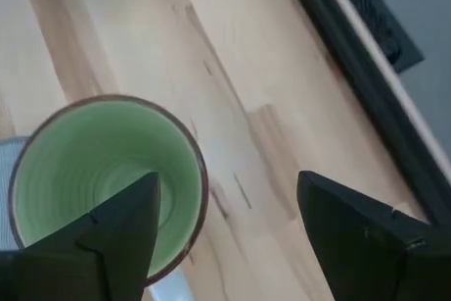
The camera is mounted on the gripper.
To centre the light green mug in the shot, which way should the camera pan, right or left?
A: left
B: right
A
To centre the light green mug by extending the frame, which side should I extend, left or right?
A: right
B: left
B
